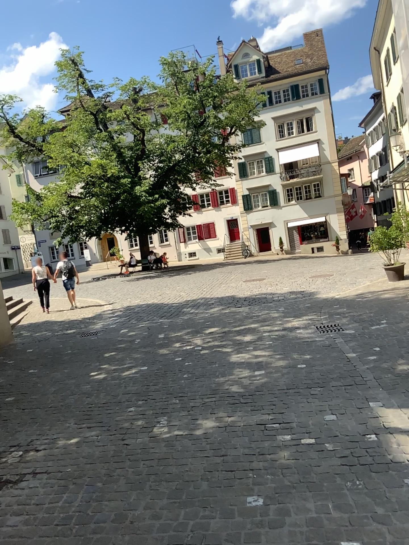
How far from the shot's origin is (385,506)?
238 centimetres

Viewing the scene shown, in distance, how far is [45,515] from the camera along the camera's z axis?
2691 mm

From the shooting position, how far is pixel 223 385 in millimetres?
4691

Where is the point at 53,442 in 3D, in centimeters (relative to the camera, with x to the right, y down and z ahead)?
(-125, 141, 372)

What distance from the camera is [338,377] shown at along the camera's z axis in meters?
4.52

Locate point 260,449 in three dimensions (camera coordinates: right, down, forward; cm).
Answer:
(38, 125, 319)

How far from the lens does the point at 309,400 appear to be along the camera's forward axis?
4008mm

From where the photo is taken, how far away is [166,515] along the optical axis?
8.36 feet

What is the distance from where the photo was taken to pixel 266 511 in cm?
247

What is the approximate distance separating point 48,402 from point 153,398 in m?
1.14

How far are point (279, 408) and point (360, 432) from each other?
785 millimetres

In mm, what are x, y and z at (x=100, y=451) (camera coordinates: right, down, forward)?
(-801, 1375, 3459)

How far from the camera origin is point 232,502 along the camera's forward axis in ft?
8.50

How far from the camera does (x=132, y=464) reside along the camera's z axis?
10.4ft
